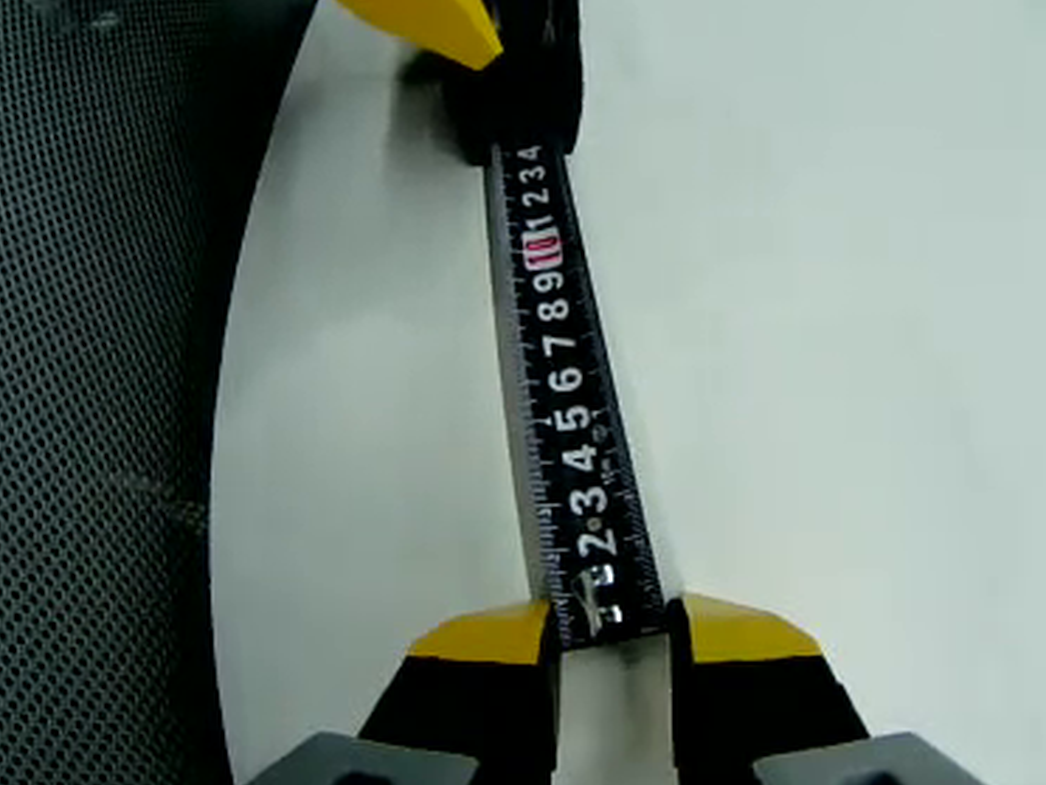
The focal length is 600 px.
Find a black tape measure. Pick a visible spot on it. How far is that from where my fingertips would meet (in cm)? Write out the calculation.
Where the fingertips would meet: at (613, 596), depth: about 12.5 cm
Black tape measure: at (569, 454), depth: about 13.1 cm
Forward = object depth - fingertip depth = 13.1 - 12.5 = 0.6 cm
Right of the fingertips: about -1.0 cm
Down from the fingertips: about -3.2 cm
Total distance = sqrt(forward^2 + right^2 + down^2) = sqrt(0.6^2 + (-1.0)^2 + (-3.2)^2) = 3.4 cm
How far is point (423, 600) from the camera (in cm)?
12.8
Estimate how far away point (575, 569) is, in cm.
11.7
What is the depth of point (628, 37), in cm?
22.9
